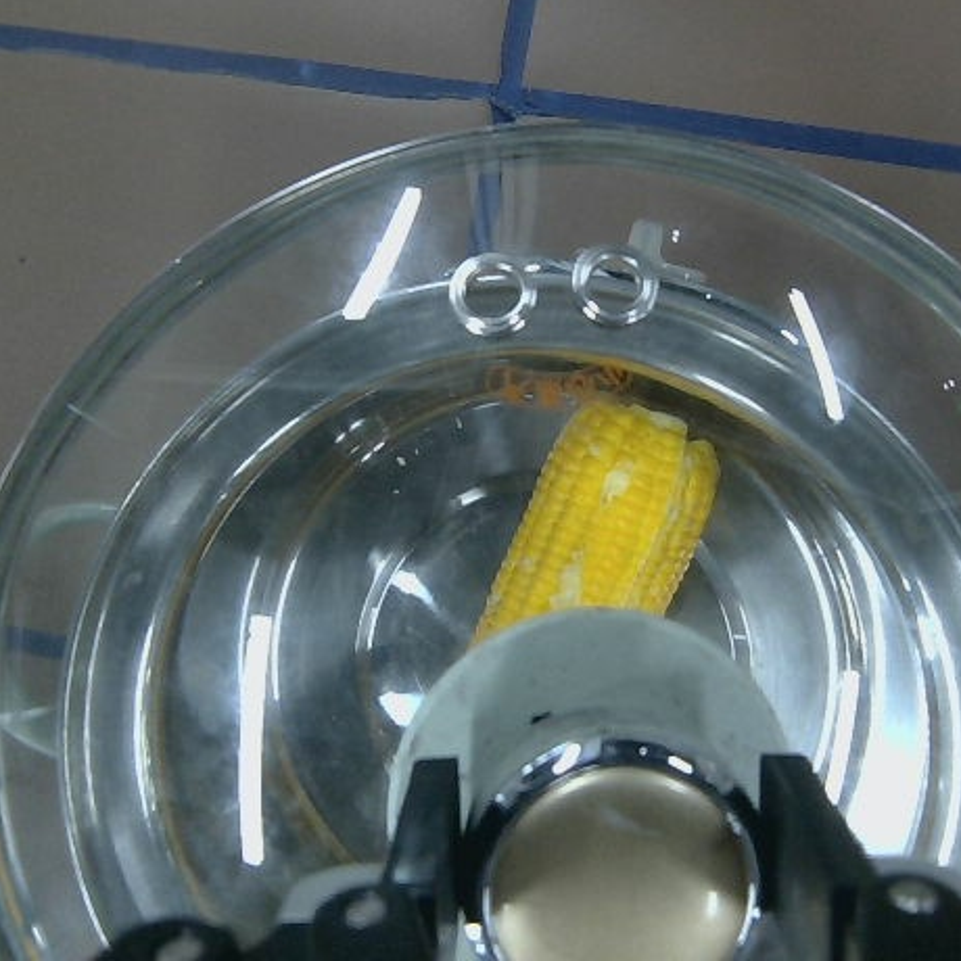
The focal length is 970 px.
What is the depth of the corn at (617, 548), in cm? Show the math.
Physical span ≈ 4.8 cm
Endpoints: (526, 509), (682, 576)
Apparent span = √((682 − 526)² + (576 − 509)²) = 170 px
Depth = focal length × physical span / apparent span = 970 × 4.8 / 170 = 27.4 cm
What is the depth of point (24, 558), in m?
0.21
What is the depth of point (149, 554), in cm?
22.4
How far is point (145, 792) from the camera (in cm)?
22.5
